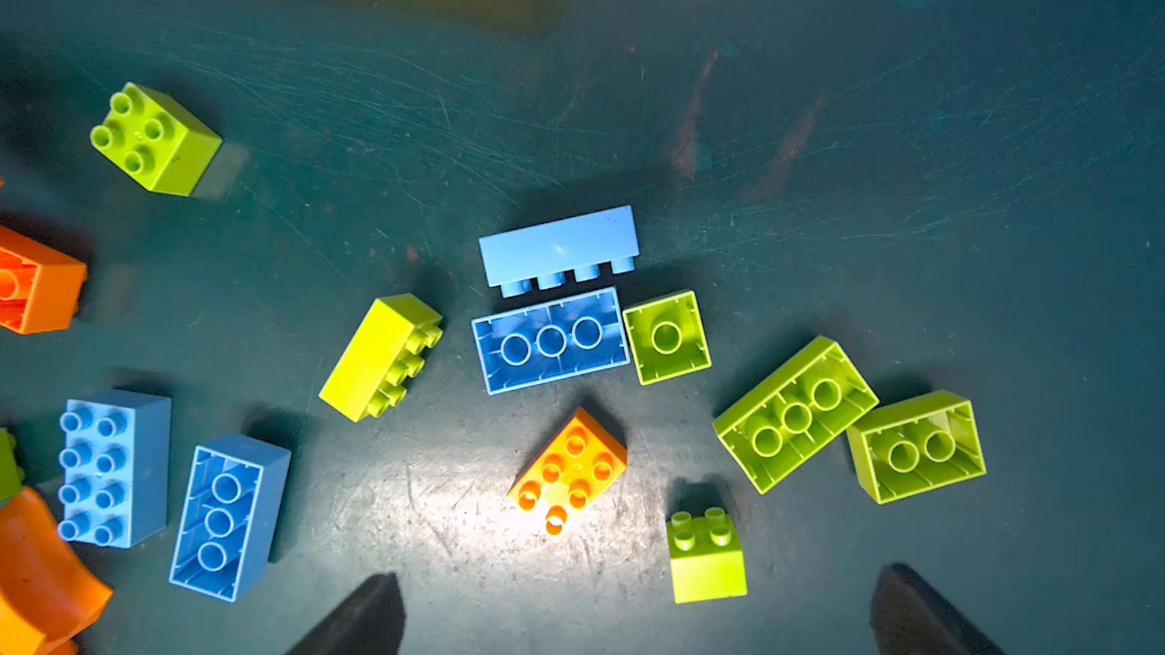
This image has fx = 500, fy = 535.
Input: Should a rope on the small green brick at (148, 134) be pulled rightwards to centre it in the frame?
Options: yes | no
Output: yes
Input: Which of the orange square brick at (580, 464) or the small green brick at (148, 134) would a wiper moving downward from the image's top border reach sooner?
Options: the small green brick | the orange square brick
Output: the small green brick
Input: Which direction word would mislead someone about where the orange square brick at (580, 464) is relative to the small green brick at (148, 134), left or right?
Options: left | right
Output: left
